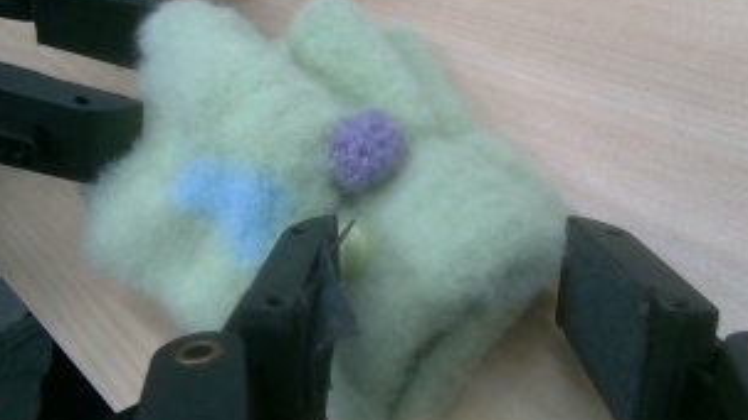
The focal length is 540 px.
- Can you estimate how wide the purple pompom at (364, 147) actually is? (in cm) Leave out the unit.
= 1.4
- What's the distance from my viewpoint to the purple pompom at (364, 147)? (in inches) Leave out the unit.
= 3.7
